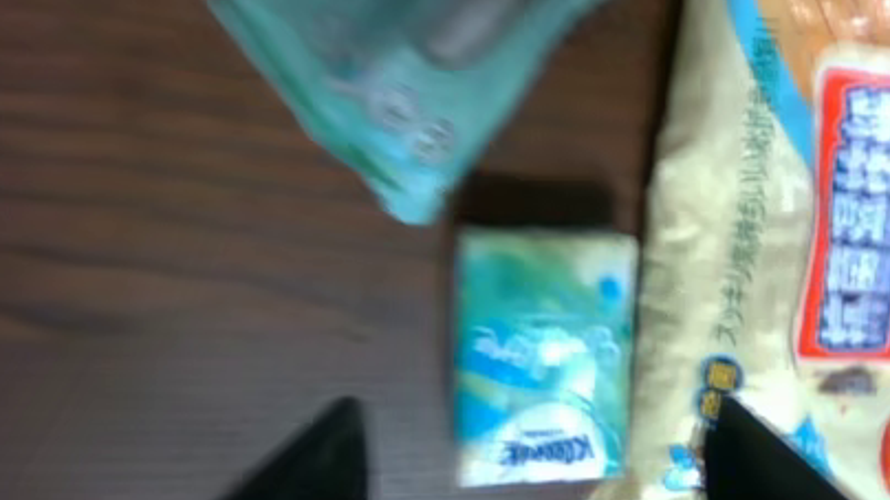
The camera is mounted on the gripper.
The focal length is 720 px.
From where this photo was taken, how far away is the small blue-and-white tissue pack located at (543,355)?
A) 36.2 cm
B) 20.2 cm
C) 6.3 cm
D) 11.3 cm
B

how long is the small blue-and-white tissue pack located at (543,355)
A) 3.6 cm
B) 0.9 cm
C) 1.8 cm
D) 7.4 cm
D

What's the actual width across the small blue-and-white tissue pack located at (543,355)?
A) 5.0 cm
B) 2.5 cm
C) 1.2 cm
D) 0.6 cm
A

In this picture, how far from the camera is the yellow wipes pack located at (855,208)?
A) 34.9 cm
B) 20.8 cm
B

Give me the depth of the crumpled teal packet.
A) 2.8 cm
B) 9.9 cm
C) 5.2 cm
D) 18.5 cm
D

